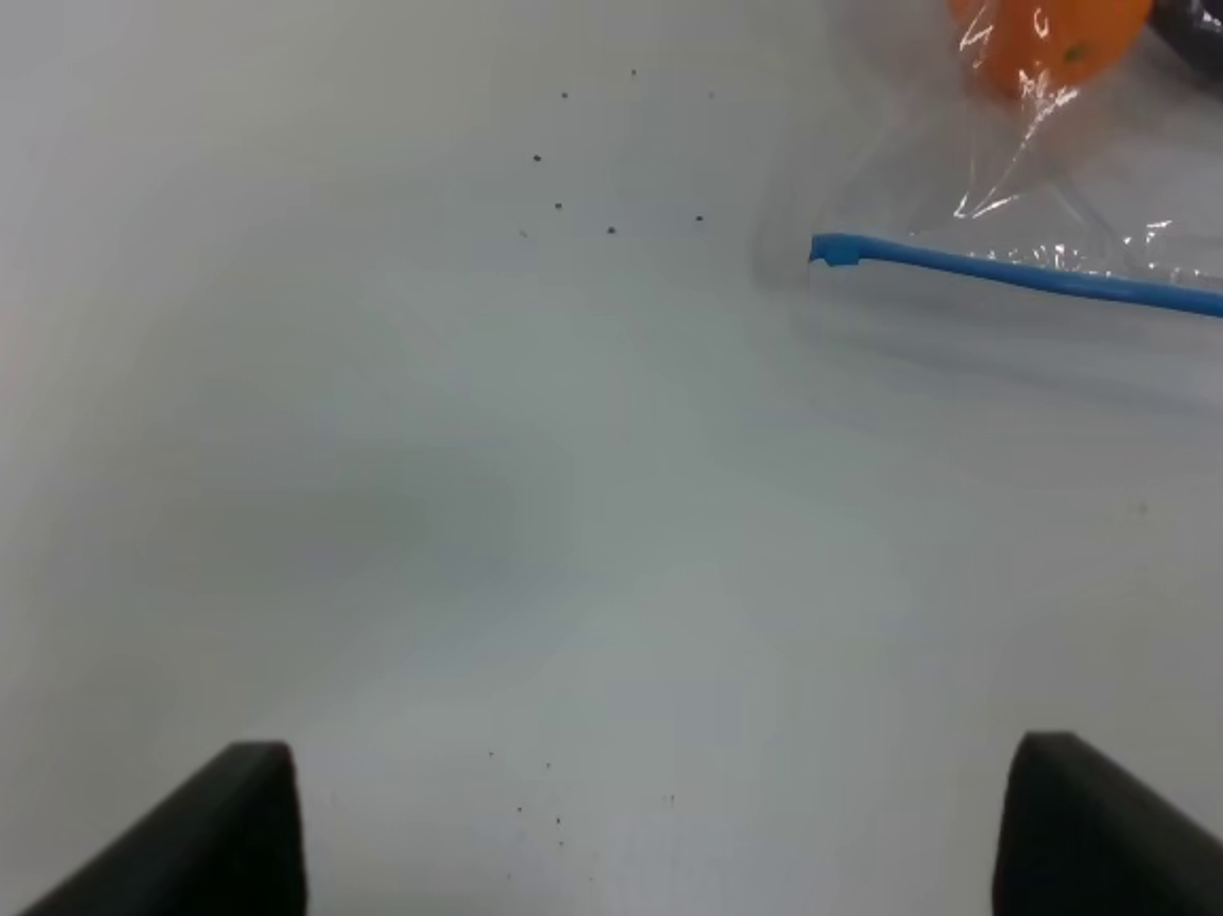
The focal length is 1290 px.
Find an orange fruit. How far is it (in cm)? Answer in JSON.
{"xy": [1033, 47], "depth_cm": 53.9}
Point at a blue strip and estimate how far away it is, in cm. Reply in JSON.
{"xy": [840, 249], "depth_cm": 48.2}
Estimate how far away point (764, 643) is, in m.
0.40
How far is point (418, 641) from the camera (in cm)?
39.8
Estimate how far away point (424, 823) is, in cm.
36.8
